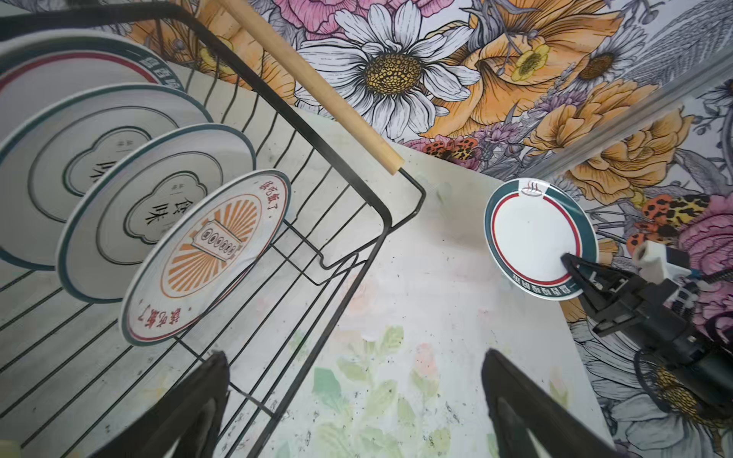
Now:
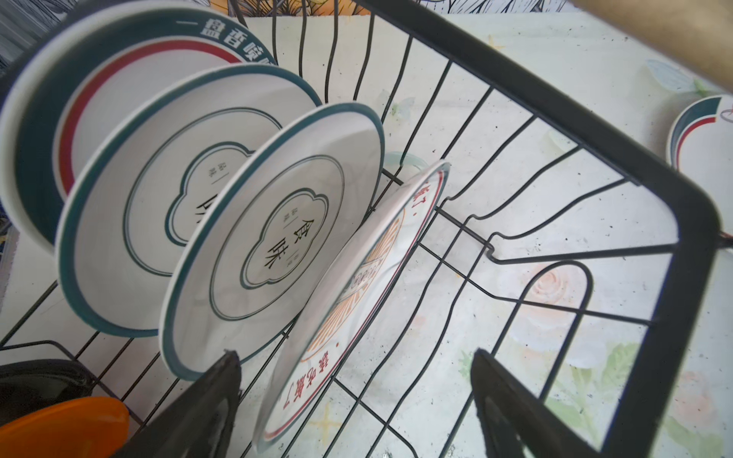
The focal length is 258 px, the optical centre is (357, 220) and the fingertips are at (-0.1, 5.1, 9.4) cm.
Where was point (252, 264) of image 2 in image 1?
[136, 214]
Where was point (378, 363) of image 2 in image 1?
[219, 332]
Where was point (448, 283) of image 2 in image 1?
[288, 276]
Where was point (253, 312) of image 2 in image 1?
[129, 262]
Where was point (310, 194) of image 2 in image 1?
[195, 178]
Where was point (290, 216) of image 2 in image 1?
[177, 188]
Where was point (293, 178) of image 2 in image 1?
[186, 161]
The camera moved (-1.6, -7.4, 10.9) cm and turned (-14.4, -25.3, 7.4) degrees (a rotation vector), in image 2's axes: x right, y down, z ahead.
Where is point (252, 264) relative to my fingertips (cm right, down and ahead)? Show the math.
Same point in image 1: (136, 214)
Lens distortion: small
Corrected for the turn = (136, 214) rotated by (14.4, 25.3, -7.4) degrees = (281, 172)
Disparity in y = 172 - 264 = -92 px
Pixels from centre = 172 - 220 = -48 px
Depth = (focal length * move down - pixels from centre * move ahead) / disparity = (258 * (-7.4) - (-48) * 10.9) / (-92) = (-1909.2 - (-523.2)) / (-92) = -1386 / (-92) = 15.1 cm
Right of the camera ≈ -6.2 cm
Down from the camera ≈ 2.4 cm
From the fingertips = (right, down, depth) - fingertips = (-6.2, 2.4, 15.1) - (-0.1, 5.1, 9.4) = (-6.1, -2.7, 5.7) cm
Would the fingertips close on that exact spot? no
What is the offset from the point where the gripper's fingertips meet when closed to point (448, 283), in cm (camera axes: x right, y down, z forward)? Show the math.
Same point in image 1: (288, 276)
Lens distortion: small
Corrected for the turn = (288, 276) rotated by (14.4, 25.3, -7.4) degrees = (408, 210)
Disparity in y = 210 - 283 = -73 px
Pixels from centre = 210 - 220 = -10 px
Depth = (focal length * move down - pixels from centre * move ahead) / disparity = (258 * (-7.4) - (-10) * 10.9) / (-73) = (-1909.2 - (-109)) / (-73) = -1800.2 / (-73) = 24.7 cm
Right of the camera ≈ 8.8 cm
Down from the camera ≈ 5.7 cm
From the fingertips = (right, down, depth) - fingertips = (8.8, 5.7, 24.7) - (-0.1, 5.1, 9.4) = (8.9, 0.6, 15.3) cm
Would the fingertips close on that exact spot? no
